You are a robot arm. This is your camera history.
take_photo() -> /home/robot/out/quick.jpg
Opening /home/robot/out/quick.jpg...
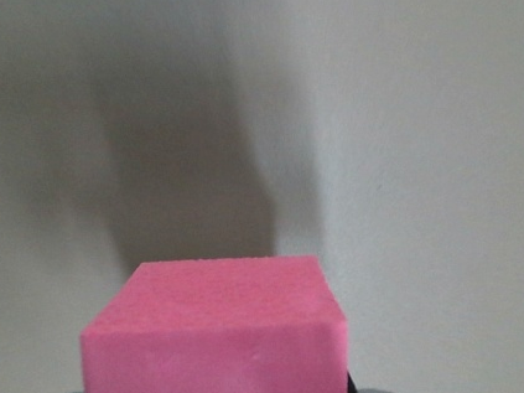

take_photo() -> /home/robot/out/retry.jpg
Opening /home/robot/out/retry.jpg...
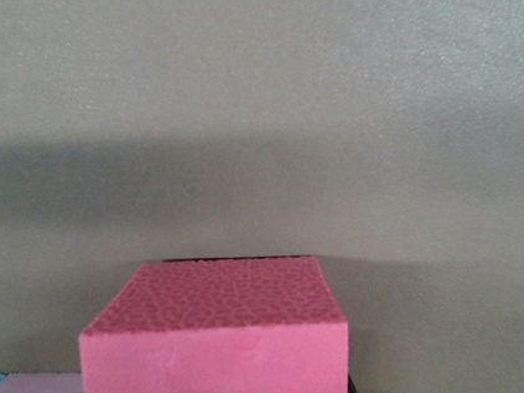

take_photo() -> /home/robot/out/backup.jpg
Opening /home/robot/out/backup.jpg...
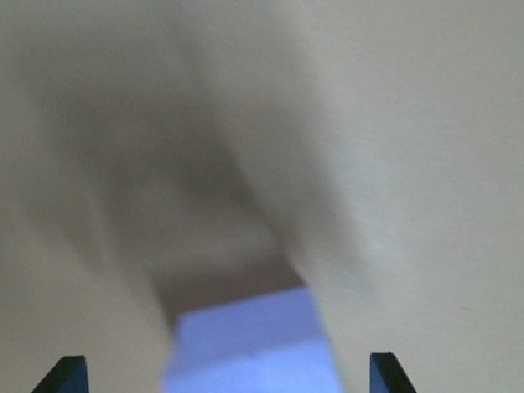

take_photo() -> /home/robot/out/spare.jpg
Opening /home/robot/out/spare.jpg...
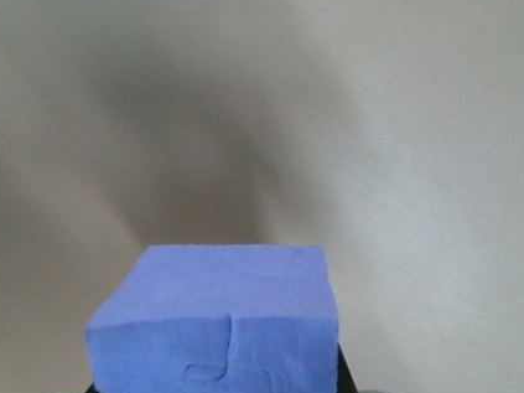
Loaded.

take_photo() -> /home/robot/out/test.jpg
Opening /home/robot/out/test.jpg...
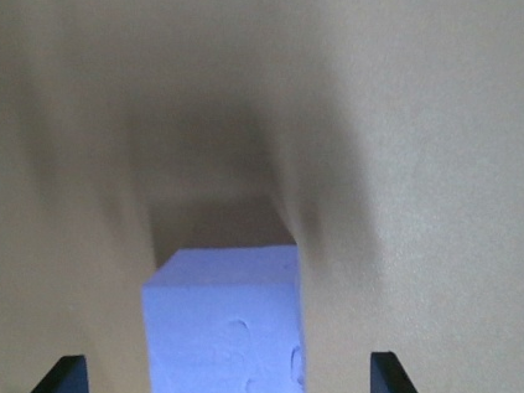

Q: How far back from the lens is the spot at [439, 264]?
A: 22.3 centimeters
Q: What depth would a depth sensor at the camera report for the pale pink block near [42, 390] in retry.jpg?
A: 17.6 centimeters
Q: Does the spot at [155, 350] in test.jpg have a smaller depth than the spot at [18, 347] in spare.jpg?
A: Yep
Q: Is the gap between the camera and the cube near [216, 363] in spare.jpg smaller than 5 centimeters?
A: Nope
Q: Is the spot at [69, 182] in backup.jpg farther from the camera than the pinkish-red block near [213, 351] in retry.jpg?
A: Yep
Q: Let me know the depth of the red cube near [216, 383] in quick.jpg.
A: 10.8 centimeters
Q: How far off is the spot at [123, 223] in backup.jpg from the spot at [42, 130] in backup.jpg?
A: 5.5 centimeters
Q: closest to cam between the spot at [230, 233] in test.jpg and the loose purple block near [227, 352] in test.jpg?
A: The loose purple block near [227, 352] in test.jpg
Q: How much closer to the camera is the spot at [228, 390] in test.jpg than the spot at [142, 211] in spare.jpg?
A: 8.6 centimeters
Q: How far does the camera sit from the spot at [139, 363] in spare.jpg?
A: 11.2 centimeters
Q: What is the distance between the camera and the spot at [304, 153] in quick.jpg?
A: 21.6 centimeters
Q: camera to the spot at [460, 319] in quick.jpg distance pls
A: 23.6 centimeters
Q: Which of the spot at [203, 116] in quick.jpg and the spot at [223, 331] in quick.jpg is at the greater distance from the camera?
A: The spot at [203, 116] in quick.jpg
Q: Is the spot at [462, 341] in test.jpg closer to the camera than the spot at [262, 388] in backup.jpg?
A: Nope
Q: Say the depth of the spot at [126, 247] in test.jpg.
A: 23.9 centimeters
